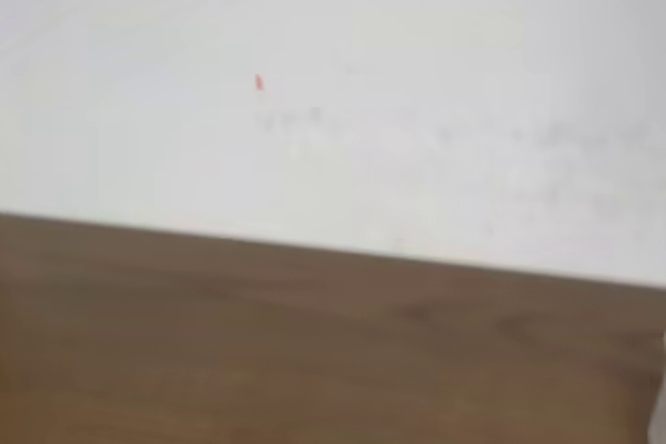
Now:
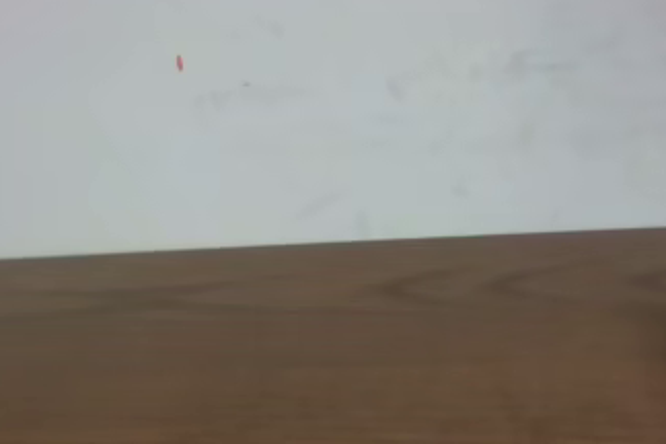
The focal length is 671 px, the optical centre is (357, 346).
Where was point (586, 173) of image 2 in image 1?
[600, 232]
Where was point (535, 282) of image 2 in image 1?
[537, 326]
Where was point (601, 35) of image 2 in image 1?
[633, 121]
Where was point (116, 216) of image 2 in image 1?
[180, 201]
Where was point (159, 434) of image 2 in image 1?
[214, 424]
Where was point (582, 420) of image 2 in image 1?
out of view
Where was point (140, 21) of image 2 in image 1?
[230, 42]
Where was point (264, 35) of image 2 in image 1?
[337, 72]
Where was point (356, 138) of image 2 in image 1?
[404, 171]
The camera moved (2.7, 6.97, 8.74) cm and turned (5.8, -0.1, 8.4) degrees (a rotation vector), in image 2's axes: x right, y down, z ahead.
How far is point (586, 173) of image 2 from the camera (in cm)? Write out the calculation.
In image 1: (600, 232)
Lens distortion: small
Without the rotation = (600, 232) rotated by (-5.8, 0.1, -8.4) degrees = (584, 267)
Shift in y = 267 - 173 = 94 px
Pixels from centre = 267 - 346 = -79 px
Depth = (focal length × move down - pixels from centre × move ahead) / shift = (671 × 6.97 - (-79) × 8.74) / 94 = (4676.87 - (-690.46)) / 94 = 5367.33 / 94 = 57.1 cm
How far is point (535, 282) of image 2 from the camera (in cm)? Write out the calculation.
In image 1: (537, 326)
Lens distortion: small
Without the rotation = (537, 326) rotated by (-5.8, 0.1, -8.4) degrees = (538, 368)
Shift in y = 368 - 282 = 86 px
Pixels from centre = 368 - 346 = 22 px
Depth = (focal length × move down - pixels from centre × move ahead) / shift = (671 × 6.97 - 22 × 8.74) / 86 = (4676.87 - 192.28) / 86 = 4484.59 / 86 = 52.1 cm
